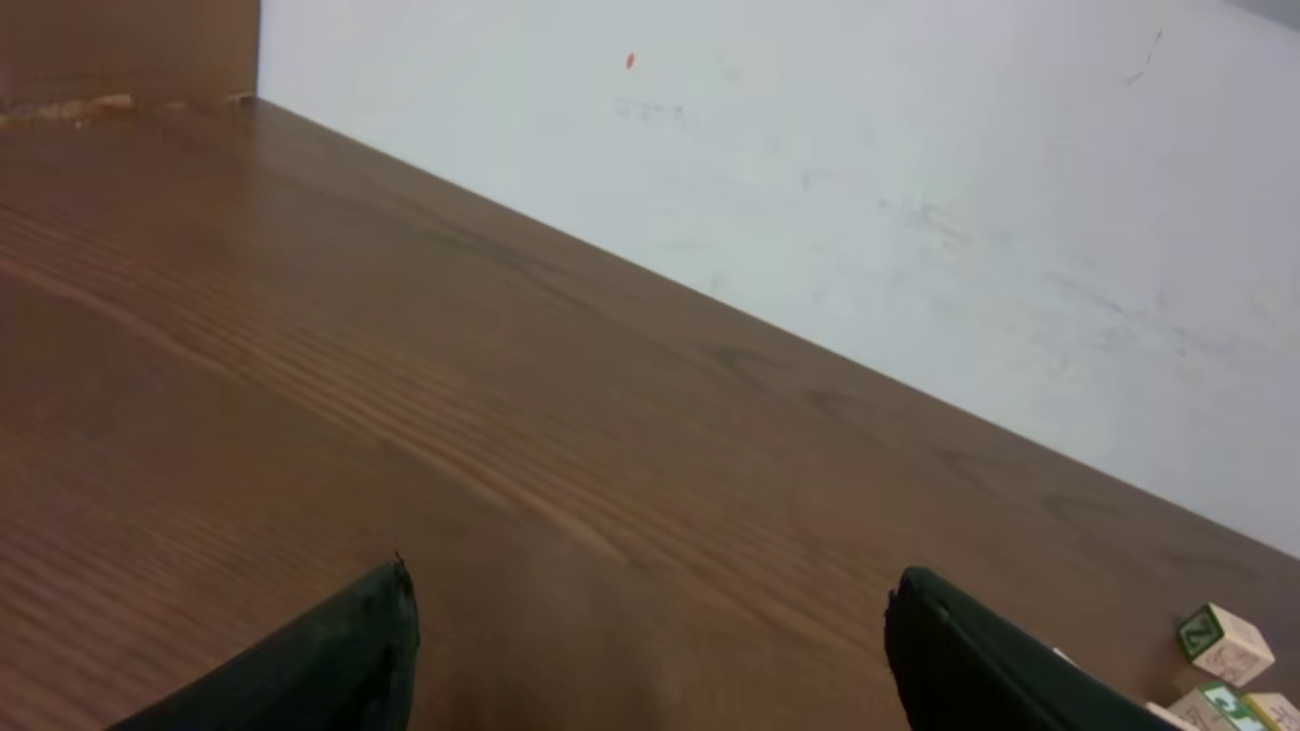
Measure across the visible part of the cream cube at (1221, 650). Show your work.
Real span ≈ 3.9 cm
Edges: (1210, 673), (1240, 617)
Apparent span = sqrt((1240 - 1210)^2 + (673 - 617)^2) = 64 px
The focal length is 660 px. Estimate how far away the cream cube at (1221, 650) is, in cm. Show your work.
Distance = focal length * real span / apparent span = 660 * 3.9 / 64 = 40.2 cm
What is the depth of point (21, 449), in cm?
25.7
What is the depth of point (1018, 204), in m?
0.52
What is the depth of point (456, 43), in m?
0.57
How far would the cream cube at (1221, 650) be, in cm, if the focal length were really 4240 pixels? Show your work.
Distance = focal length * real span / apparent span = 4240 * 3.9 / 64 = 258.4 cm
